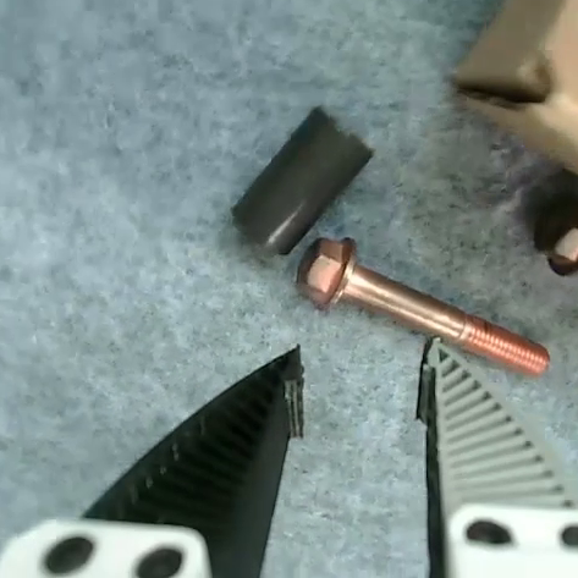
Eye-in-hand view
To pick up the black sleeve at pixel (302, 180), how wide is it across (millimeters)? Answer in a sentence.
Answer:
The estimated width of the black sleeve at pixel (302, 180) is 16 mm.
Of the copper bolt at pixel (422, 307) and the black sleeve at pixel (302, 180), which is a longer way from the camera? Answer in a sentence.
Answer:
Of the copper bolt at pixel (422, 307) and the black sleeve at pixel (302, 180), the one with the larger depth is the copper bolt.
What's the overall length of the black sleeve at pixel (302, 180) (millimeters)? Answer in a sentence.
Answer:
The object referred to as the black sleeve at pixel (302, 180) is roughly 34 mm long.
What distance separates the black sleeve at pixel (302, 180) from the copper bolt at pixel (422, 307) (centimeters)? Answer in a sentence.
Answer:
distance from the black sleeve at pixel (302, 180) to the copper bolt at pixel (422, 307) is roughly 4.8 cm
